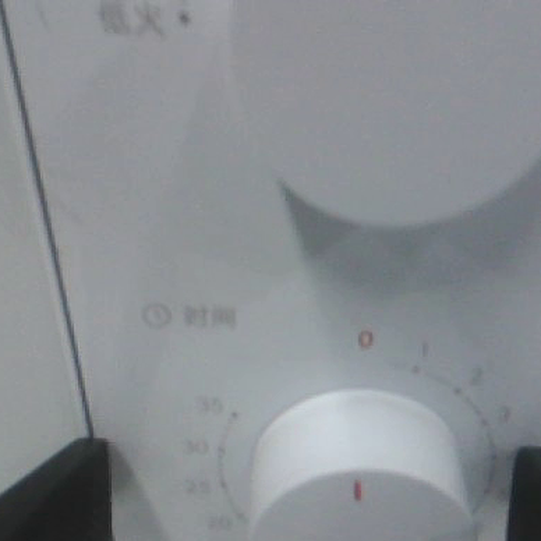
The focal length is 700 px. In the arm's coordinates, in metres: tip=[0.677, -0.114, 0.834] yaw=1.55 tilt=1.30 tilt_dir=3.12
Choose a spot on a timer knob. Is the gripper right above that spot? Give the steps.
Timer knob: pixel (359, 494)
Spot straight below the gripper: (317, 491)
Offset right in the picture ≈ 0.005 m
Offset up in the picture ≈ -0.012 m
Picture right, in the arm's axes = (cos(yaw), sin(yaw)) = (cos(1.55), sin(1.55)) = (0.021, 1.000)
Picture up, in the arm's axes = (-sin(yaw), cos(yaw)) = (-1.000, 0.021)
Move = offset right × picture right + offset up × picture up = 0.005 × (0.021, 1.000) + (-0.012) × (-1.000, 0.021) = (0.012, 0.005) m
Goal = tip + move = (0.677, -0.114) + (0.012, 0.005) = (0.689, -0.109) m
Distance to move = √(0.012² + 0.005²) = 0.013 m
Lined up (within 0.02 m)? 0.013 < 0.02, so yes
